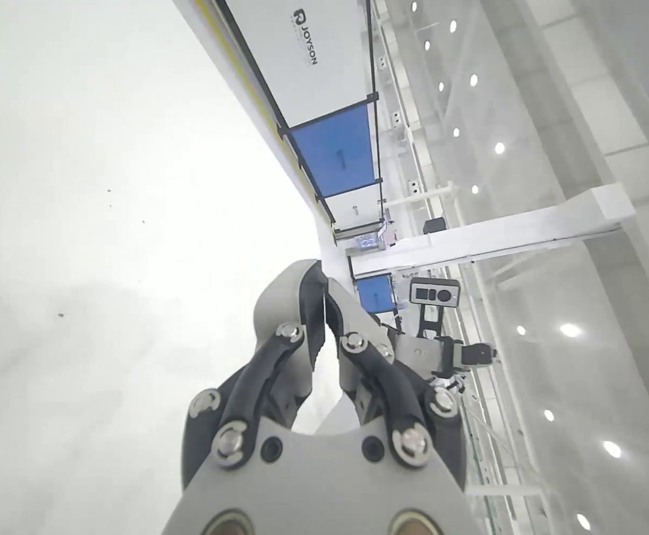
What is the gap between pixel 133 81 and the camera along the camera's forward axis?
0.640 feet

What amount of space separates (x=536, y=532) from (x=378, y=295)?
4.295m

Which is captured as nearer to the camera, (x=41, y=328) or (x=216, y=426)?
(x=216, y=426)

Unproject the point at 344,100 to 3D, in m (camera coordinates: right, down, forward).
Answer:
(0.136, -1.181, 1.657)

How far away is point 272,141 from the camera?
175.1 centimetres

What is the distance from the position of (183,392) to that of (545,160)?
12.897 ft

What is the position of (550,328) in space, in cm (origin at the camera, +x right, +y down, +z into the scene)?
(289.2, 77.8, 318.2)

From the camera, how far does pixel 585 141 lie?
2.407 meters

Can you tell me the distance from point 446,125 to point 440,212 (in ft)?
5.052

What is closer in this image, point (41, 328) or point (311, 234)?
point (41, 328)

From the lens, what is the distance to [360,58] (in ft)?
4.730

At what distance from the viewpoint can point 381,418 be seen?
0.218 feet

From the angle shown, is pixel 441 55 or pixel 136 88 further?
pixel 441 55

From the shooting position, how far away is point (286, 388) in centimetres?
8.4

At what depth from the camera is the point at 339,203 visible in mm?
2879

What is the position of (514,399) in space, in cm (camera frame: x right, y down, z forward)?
(299.4, 208.6, 392.7)

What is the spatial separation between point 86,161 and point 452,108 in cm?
526.5

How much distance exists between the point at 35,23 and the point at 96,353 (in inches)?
7.96

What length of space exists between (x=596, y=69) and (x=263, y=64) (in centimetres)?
322.6

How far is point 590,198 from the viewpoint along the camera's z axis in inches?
88.70

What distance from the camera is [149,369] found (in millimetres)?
176

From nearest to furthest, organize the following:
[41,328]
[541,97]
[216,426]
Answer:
[216,426] < [41,328] < [541,97]

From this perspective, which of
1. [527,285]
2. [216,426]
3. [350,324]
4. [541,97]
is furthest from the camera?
[527,285]
